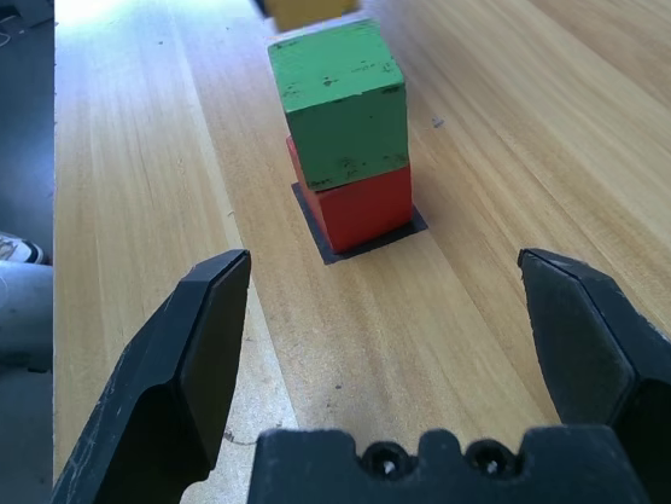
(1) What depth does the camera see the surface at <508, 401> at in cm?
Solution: About 16.5 centimetres.
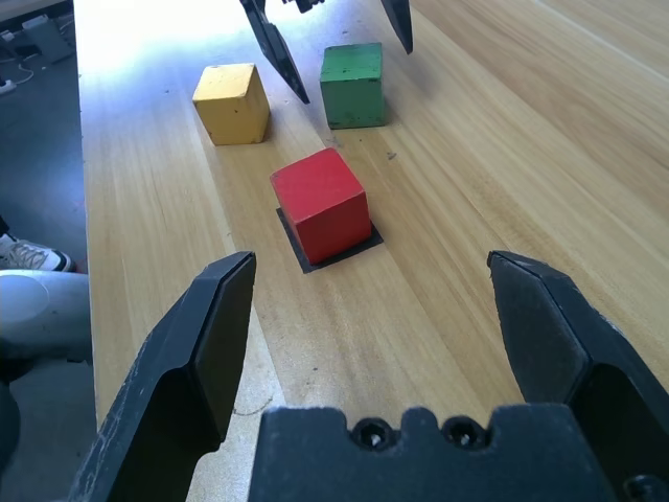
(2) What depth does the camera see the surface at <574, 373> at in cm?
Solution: About 7.7 centimetres.
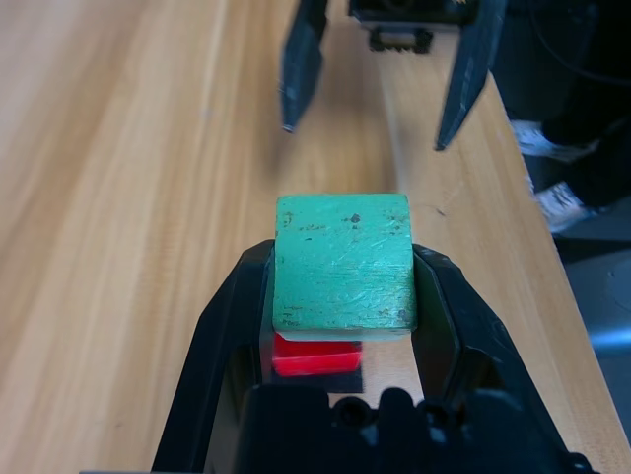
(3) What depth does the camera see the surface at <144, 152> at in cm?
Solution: About 28.4 centimetres.
